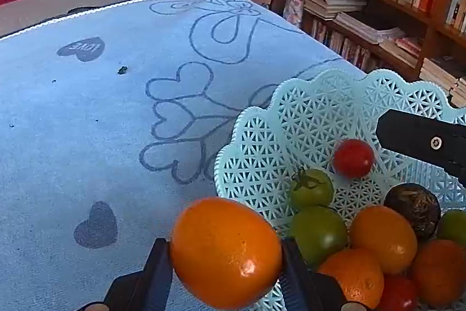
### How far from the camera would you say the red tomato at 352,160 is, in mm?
approx. 223 mm

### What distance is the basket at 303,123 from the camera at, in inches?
approx. 9.3 in

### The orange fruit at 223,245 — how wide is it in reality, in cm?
approx. 3.9 cm

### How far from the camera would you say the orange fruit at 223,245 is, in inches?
approx. 4.1 in

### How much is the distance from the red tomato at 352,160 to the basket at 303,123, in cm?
approx. 4.4 cm

